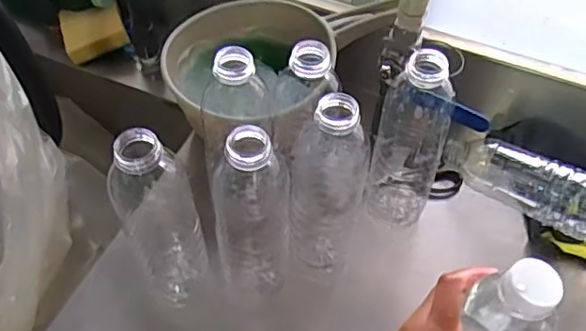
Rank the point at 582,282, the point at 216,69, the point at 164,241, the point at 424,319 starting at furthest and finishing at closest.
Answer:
the point at 582,282, the point at 164,241, the point at 216,69, the point at 424,319

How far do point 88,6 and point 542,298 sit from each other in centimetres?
67.2

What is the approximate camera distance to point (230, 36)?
2.197 ft

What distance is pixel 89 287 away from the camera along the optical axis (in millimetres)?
539

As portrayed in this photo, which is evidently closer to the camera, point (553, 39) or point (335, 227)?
point (335, 227)

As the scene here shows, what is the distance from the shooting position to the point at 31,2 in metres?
0.754

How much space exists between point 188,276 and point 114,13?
0.382m

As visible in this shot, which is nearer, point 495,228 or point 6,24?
point 6,24

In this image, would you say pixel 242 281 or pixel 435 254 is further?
pixel 435 254

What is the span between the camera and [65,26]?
747 mm

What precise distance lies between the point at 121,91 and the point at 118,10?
126 mm

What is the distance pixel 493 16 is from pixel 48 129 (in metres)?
0.526

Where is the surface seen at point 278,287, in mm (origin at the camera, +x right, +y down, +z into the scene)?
(-14, 117, 561)

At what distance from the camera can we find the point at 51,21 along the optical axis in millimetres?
768

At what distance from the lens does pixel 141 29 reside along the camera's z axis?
2.308 feet

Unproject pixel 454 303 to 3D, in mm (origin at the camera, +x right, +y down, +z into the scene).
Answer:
(108, 91, 387)

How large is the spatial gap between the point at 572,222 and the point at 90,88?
55.3cm

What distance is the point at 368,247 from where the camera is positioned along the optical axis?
1.922 ft

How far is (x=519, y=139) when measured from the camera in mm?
630

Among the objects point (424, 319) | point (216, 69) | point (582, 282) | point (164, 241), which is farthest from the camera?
point (582, 282)

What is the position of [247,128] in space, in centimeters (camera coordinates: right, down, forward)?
(-3.3, -2.7, 41.7)

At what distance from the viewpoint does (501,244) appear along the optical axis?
618 mm

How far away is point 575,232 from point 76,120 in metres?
0.595
